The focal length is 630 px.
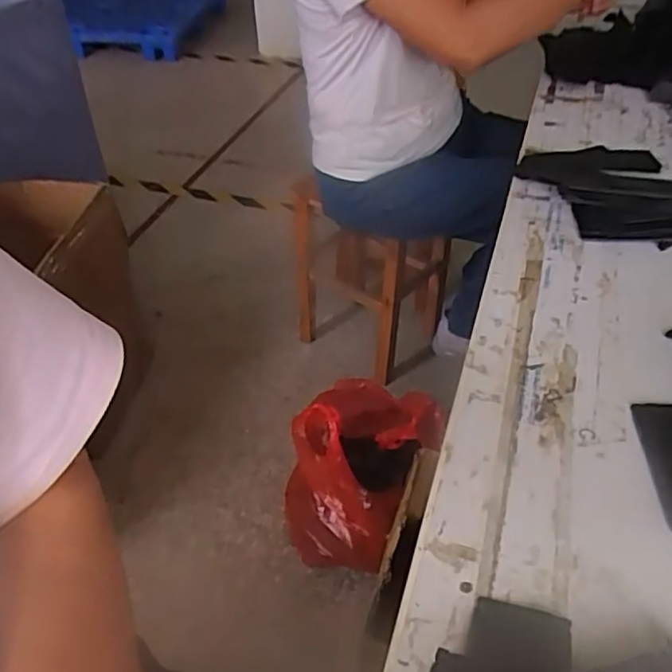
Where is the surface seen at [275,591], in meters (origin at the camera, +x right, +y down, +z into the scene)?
(-0.119, 0.498, 1.231)

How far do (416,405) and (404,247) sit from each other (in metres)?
0.688

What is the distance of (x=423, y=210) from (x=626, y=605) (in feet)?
3.022

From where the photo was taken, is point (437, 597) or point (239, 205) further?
point (239, 205)

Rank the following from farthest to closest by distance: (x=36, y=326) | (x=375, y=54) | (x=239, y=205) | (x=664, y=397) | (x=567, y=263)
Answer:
(x=239, y=205), (x=375, y=54), (x=567, y=263), (x=664, y=397), (x=36, y=326)

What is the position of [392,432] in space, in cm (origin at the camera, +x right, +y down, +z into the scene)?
(10.5, 17.8, 116.3)

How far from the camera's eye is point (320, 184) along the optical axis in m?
1.316

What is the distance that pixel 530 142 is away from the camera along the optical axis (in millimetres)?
915

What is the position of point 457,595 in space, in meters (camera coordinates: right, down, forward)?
(0.077, 0.165, 0.401)

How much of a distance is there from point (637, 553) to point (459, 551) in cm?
11.8

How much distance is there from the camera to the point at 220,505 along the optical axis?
4.508 ft

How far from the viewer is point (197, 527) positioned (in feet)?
4.402

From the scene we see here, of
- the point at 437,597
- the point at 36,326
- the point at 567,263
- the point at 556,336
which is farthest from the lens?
the point at 567,263

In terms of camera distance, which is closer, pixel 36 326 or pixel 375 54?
pixel 36 326

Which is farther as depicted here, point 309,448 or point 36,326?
point 309,448

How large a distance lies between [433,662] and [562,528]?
13.1cm

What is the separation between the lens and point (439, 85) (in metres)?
1.145

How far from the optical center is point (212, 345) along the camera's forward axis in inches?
67.85

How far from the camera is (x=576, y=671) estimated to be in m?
0.357

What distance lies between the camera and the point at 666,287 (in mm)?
633

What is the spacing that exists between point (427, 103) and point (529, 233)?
0.543 meters

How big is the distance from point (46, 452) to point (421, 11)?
89.1 centimetres

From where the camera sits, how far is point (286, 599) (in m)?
1.224
